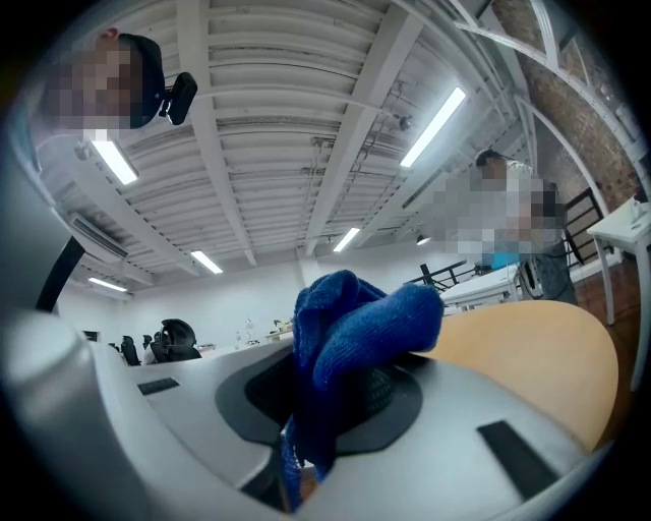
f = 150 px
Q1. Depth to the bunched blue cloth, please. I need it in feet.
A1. 0.2

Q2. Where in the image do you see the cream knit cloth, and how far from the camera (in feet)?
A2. cream knit cloth not found

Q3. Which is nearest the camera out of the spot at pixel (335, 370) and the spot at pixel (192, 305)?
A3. spot at pixel (335, 370)

